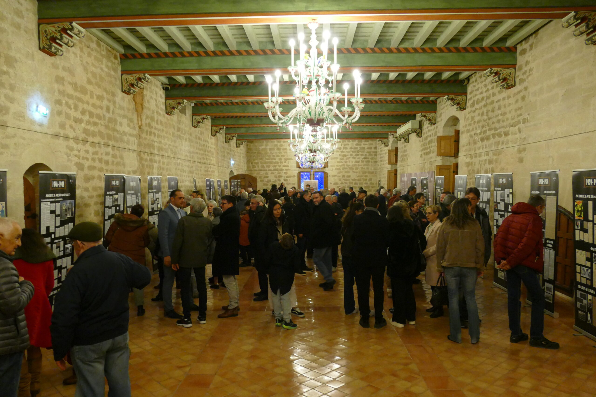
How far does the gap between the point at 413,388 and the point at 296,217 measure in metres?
4.47

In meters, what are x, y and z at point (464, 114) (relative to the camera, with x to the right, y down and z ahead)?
(3.97, -2.01, 9.06)

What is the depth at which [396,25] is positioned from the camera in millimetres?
5742

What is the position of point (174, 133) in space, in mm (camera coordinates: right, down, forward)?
(-3106, -1642, 9539)

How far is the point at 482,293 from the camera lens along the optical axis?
575 centimetres

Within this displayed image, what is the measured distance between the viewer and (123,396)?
2348 mm

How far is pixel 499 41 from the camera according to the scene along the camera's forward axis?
257 inches

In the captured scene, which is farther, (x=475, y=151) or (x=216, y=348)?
(x=475, y=151)

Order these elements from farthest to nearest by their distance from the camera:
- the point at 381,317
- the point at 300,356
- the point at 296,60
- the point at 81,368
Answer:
the point at 296,60, the point at 381,317, the point at 300,356, the point at 81,368

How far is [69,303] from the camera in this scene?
208 cm

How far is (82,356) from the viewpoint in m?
2.18

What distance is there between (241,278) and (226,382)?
3.71 meters

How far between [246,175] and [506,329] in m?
14.3

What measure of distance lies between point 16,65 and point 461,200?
5.06 metres

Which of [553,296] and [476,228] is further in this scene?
[553,296]

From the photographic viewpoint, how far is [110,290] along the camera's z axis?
2.21 metres

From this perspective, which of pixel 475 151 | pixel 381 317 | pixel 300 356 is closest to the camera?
pixel 300 356

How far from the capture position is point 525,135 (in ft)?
20.8

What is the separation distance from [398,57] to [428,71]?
0.67 meters

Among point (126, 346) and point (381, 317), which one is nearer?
point (126, 346)

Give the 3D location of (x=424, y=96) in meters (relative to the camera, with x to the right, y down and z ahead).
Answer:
(3.00, -2.41, 9.00)

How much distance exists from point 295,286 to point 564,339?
352 cm

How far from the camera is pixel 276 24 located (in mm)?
5535
